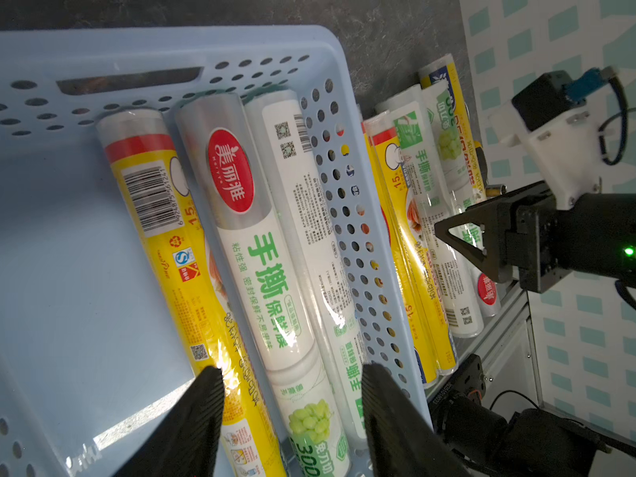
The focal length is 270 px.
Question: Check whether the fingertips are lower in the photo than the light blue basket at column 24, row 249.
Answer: Yes

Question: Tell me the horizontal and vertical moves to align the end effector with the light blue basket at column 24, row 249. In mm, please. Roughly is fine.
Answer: Left: 158 mm, up: 7 mm

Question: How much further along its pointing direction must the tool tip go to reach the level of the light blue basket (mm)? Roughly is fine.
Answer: 76 mm

